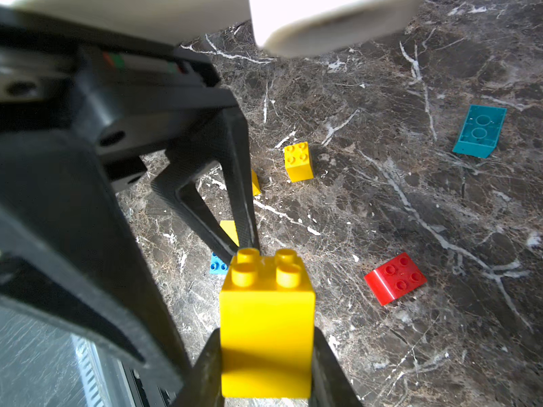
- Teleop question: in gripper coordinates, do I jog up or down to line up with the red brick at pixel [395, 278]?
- down
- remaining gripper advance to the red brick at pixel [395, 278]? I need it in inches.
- approx. 4.6 inches
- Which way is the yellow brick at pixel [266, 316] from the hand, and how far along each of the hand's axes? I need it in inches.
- right 0.0 inches, up 0.9 inches, back 0.4 inches
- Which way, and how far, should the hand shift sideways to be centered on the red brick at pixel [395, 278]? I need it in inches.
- right 5.3 inches
